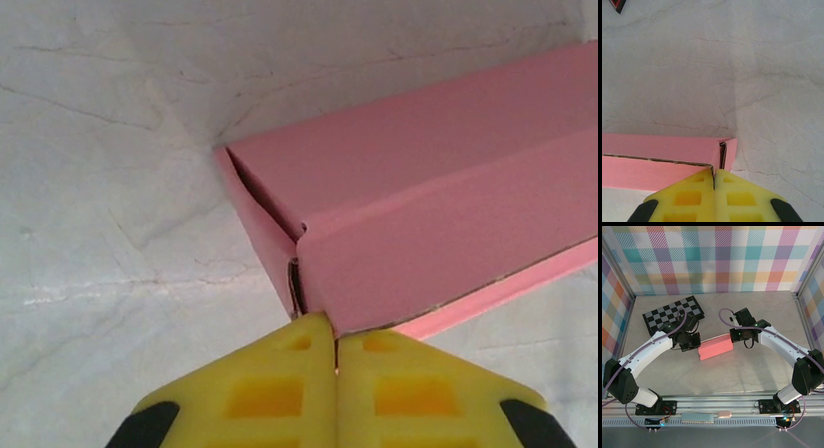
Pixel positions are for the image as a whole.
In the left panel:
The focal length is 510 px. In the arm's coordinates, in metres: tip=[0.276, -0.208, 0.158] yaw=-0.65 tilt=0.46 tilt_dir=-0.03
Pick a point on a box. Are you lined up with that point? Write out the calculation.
Box: pixel (511, 176)
Where the gripper would land: (214, 175)
Error right in the image ≈ 0.061 m
Error up in the image ≈ 0.019 m
Image right, in the arm's axes = (cos(yaw), sin(yaw)) = (cos(-0.65), sin(-0.65)) = (0.796, -0.605)
Image up, in the arm's axes = (-sin(yaw), cos(yaw)) = (0.605, 0.796)
Move = error right · image right + error up · image up = 0.061 · (0.796, -0.605) + 0.019 · (0.605, 0.796) = (0.060, -0.022) m
Goal = tip + move = (0.276, -0.208) + (0.060, -0.022) = (0.336, -0.230) m
Length of the move = √(0.060² + (-0.022)²) = 0.064 m
Lined up (within 0.02 m)? 0.064 ≥ 0.02, so no
